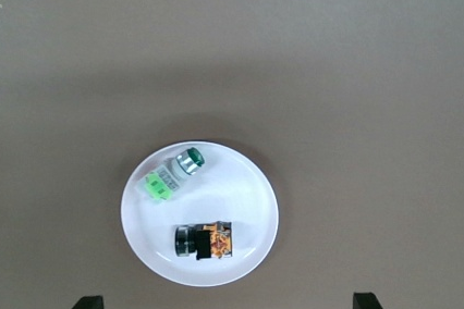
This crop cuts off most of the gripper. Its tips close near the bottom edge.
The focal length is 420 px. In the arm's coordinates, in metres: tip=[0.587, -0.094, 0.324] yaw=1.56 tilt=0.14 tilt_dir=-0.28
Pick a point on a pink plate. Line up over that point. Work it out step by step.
Pink plate: pixel (254, 192)
Where the gripper would land: (254, 128)
Error right in the image: about -0.001 m
Error up in the image: about -0.076 m
Image right, in the arm's axes = (cos(yaw), sin(yaw)) = (cos(1.56), sin(1.56)) = (0.011, 1.000)
Image up, in the arm's axes = (-sin(yaw), cos(yaw)) = (-1.000, 0.011)
Move = error right * image right + error up * image up = -0.001 * (0.011, 1.000) + (-0.076) * (-1.000, 0.011) = (0.076, -0.002) m
Goal = tip + move = (0.587, -0.094) + (0.076, -0.002) = (0.663, -0.096) m
Distance to move = sqrt(0.076^2 + (-0.002)^2) = 0.076 m
Lined up to begin with (within 0.02 m)? 0.076 >= 0.02, so no
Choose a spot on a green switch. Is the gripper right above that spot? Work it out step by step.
Green switch: pixel (172, 176)
Where the gripper would land: (254, 128)
Error right in the image: about -0.091 m
Error up in the image: about -0.049 m
Image right, in the arm's axes = (cos(yaw), sin(yaw)) = (cos(1.56), sin(1.56)) = (0.011, 1.000)
Image up, in the arm's axes = (-sin(yaw), cos(yaw)) = (-1.000, 0.011)
Move = error right * image right + error up * image up = -0.091 * (0.011, 1.000) + (-0.049) * (-1.000, 0.011) = (0.048, -0.092) m
Goal = tip + move = (0.587, -0.094) + (0.048, -0.092) = (0.635, -0.186) m
Distance to move = sqrt(0.048^2 + (-0.092)^2) = 0.104 m
Lined up (within 0.02 m)? 0.104 >= 0.02, so no
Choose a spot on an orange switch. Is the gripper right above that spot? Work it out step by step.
Orange switch: pixel (207, 239)
Where the gripper would land: (254, 128)
Error right in the image: about -0.056 m
Error up in the image: about -0.126 m
Image right, in the arm's axes = (cos(yaw), sin(yaw)) = (cos(1.56), sin(1.56)) = (0.011, 1.000)
Image up, in the arm's axes = (-sin(yaw), cos(yaw)) = (-1.000, 0.011)
Move = error right * image right + error up * image up = -0.056 * (0.011, 1.000) + (-0.126) * (-1.000, 0.011) = (0.125, -0.057) m
Goal = tip + move = (0.587, -0.094) + (0.125, -0.057) = (0.712, -0.151) m
Distance to move = sqrt(0.125^2 + (-0.057)^2) = 0.137 m
Lined up (within 0.02 m)? 0.137 >= 0.02, so no
